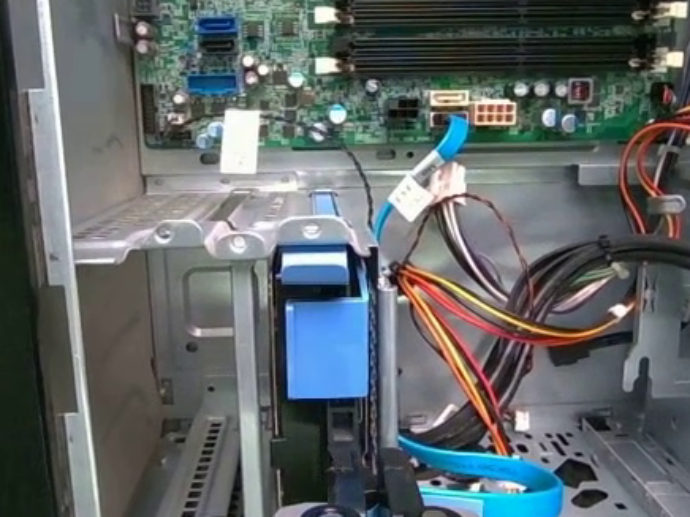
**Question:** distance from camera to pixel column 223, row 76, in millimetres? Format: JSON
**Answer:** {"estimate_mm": 280}

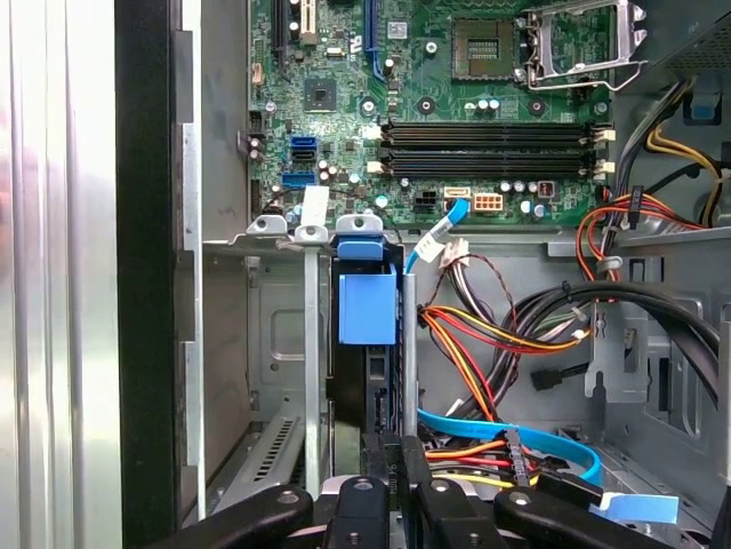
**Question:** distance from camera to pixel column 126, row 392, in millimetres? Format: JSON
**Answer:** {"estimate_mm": 157}

